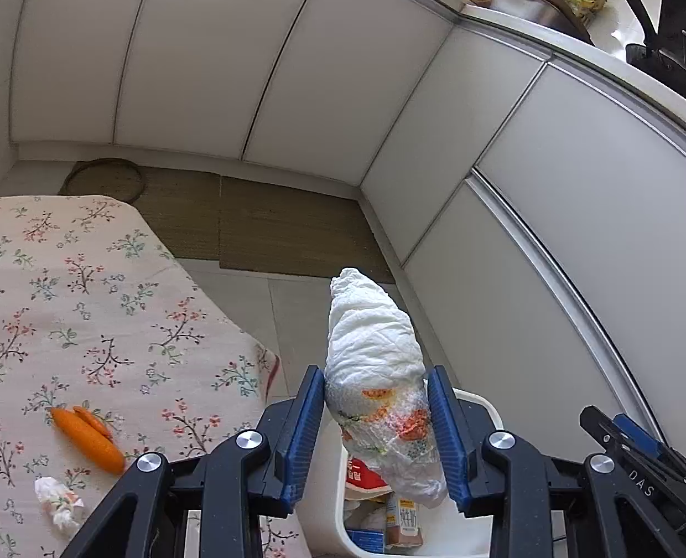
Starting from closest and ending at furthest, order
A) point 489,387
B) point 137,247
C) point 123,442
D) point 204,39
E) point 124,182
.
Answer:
1. point 123,442
2. point 137,247
3. point 489,387
4. point 204,39
5. point 124,182

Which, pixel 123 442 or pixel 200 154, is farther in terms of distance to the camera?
pixel 200 154

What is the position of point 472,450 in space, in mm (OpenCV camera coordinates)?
(30, 41, 69)

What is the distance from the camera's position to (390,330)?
118mm

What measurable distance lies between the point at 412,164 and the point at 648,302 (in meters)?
0.669

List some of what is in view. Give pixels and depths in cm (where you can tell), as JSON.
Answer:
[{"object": "white trash bin", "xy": [323, 518], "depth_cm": 26.4}, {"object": "crumpled white plastic wrapper", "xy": [376, 368], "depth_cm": 10.9}, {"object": "floral tablecloth", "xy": [47, 319]}, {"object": "small white tissue wad", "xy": [61, 501]}]

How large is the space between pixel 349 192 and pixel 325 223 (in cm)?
18.5

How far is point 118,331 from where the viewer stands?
0.931ft

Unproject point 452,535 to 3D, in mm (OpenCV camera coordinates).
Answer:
(140, 350, 350)

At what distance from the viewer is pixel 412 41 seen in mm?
751

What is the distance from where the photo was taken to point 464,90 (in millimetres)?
693

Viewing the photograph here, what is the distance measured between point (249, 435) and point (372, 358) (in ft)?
0.164

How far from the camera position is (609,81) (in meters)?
0.371

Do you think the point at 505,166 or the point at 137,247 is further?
the point at 505,166

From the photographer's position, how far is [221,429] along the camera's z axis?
10.44 inches

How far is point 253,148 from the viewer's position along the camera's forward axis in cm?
90.8

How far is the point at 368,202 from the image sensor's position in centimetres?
111.4

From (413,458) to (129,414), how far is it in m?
0.257
